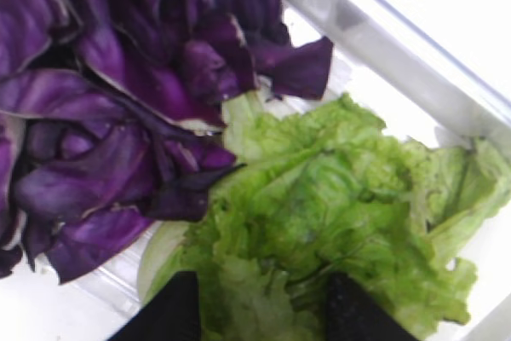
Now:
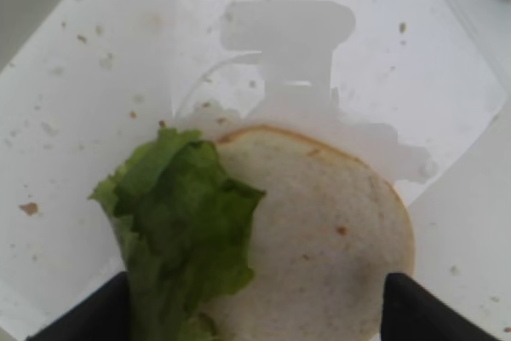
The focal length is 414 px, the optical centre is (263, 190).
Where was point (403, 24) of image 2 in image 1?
out of view
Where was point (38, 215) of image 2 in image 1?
out of view
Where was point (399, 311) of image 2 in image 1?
on the gripper
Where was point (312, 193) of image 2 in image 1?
out of view
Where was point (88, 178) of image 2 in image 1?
out of view
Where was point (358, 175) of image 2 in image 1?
out of view
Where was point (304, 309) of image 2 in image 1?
out of view
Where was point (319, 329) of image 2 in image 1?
out of view
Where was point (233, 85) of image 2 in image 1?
out of view
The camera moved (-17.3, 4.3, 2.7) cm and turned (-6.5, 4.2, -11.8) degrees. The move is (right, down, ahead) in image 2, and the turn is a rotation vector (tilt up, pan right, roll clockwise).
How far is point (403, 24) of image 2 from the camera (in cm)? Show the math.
In image 1: out of view, so can't triangulate
Depth by eye ≈ 12.5 cm
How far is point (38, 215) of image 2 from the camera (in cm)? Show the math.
In image 1: out of view, so can't triangulate
Depth by eye ≈ 15.5 cm
